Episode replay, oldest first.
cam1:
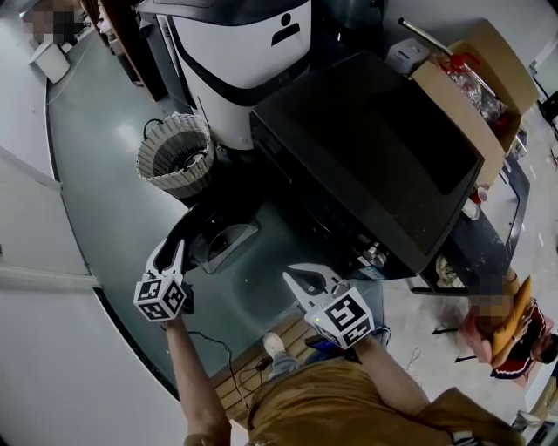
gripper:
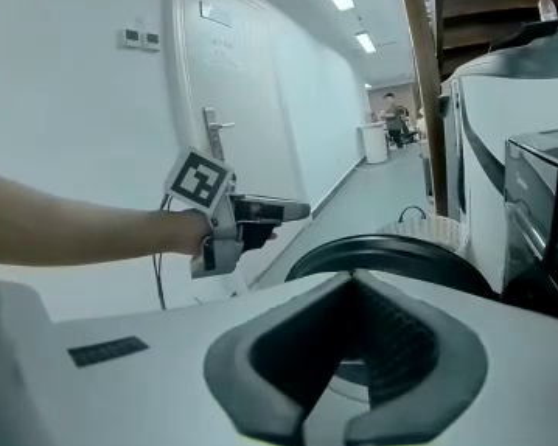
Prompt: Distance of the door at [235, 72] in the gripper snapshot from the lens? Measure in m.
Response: 1.45 m

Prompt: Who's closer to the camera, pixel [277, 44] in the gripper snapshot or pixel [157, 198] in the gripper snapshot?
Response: pixel [157, 198] in the gripper snapshot

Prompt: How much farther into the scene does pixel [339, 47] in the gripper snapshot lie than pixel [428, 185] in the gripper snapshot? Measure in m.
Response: 1.44 m

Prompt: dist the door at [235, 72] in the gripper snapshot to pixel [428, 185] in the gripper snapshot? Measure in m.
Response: 1.84 m

